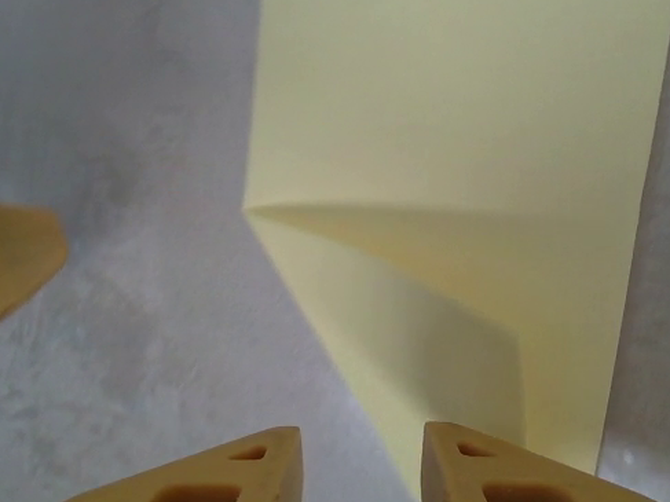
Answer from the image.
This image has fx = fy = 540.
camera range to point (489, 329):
11.7 centimeters
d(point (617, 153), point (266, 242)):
9.1 centimeters
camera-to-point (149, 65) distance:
17.5 centimeters
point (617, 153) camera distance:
10.0 centimeters
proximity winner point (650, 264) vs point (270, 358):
point (650, 264)
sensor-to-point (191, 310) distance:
17.3 centimeters
